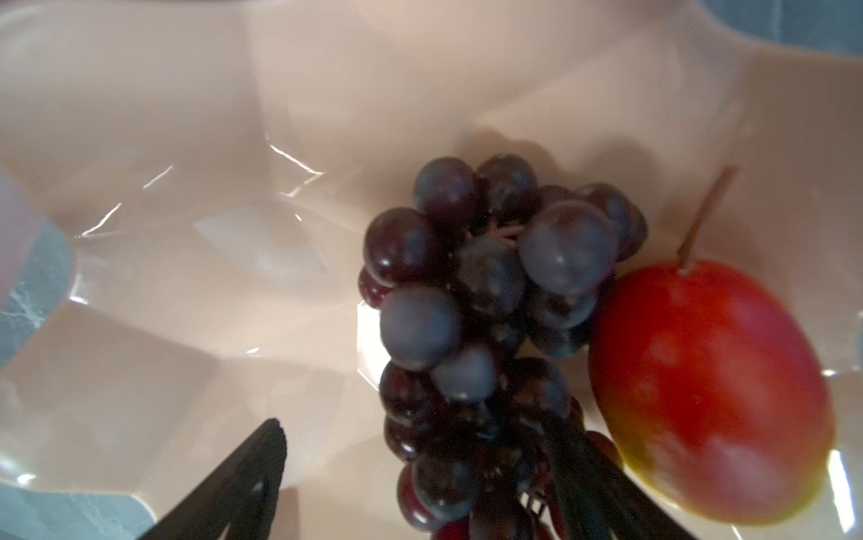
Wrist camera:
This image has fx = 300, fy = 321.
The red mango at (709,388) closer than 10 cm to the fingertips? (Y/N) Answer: Y
